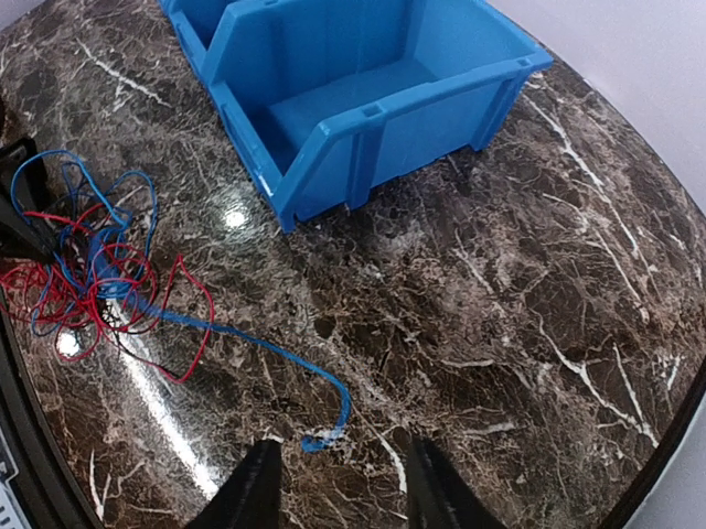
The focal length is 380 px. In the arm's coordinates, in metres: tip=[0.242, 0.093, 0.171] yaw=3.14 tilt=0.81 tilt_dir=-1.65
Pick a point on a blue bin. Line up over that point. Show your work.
Blue bin: pixel (339, 96)
Where the gripper would land: (326, 424)
Error right in the picture ≈ 0.008 m
Error up in the picture ≈ 0.291 m
Picture right, in the arm's axes = (cos(yaw), sin(yaw)) = (cos(3.14), sin(3.14)) = (-1.000, 0.002)
Picture up, in the arm's axes = (-sin(yaw), cos(yaw)) = (-0.002, -1.000)
Move = error right * picture right + error up * picture up = 0.008 * (-1.000, 0.002) + 0.291 * (-0.002, -1.000) = (-0.009, -0.291) m
New position = tip + move = (0.242, 0.093) + (-0.009, -0.291) = (0.233, -0.198) m
Distance to move = sqrt((-0.009)^2 + (-0.291)^2) = 0.291 m
Already lined up (within 0.02 m)? 0.291 >= 0.02, so no
